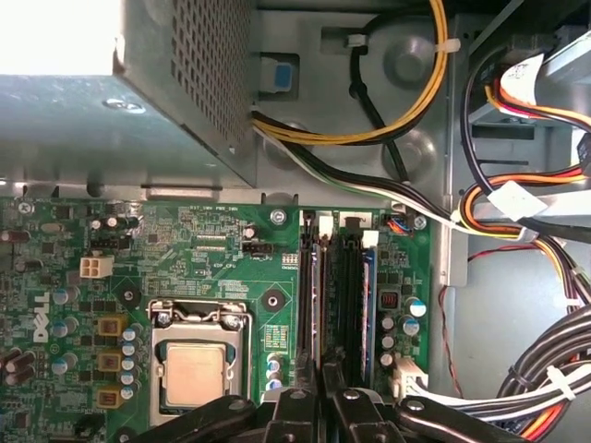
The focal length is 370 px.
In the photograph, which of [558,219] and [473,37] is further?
[473,37]

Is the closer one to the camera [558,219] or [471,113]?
[558,219]

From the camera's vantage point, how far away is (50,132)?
0.273 ft

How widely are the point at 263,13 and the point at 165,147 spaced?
0.144 m

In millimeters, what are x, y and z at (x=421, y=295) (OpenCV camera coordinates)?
(66, 36, 188)

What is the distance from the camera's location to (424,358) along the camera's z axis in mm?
183

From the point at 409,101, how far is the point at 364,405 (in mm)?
159

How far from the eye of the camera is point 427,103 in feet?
0.496

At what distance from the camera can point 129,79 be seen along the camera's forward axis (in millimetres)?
51

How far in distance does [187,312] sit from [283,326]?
0.050 metres

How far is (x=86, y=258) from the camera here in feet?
0.590

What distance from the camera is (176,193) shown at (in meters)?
0.194

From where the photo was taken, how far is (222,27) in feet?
0.357

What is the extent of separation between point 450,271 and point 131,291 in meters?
0.167

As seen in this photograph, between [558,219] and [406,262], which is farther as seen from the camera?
[406,262]

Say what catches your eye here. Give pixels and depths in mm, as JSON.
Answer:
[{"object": "green motherboard", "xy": [213, 254], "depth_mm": 190}, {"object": "processor socket", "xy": [195, 370], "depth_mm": 184}]

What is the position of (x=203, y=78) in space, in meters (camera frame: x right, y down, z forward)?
(-0.022, -0.036, 0.090)

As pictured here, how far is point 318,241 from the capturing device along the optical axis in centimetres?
17.4
